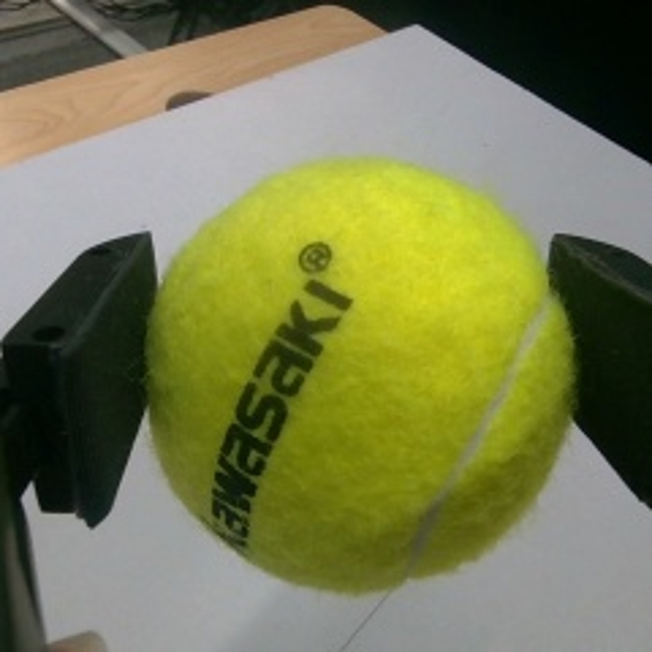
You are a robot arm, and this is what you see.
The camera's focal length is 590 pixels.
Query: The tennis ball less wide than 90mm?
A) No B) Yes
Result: B) Yes
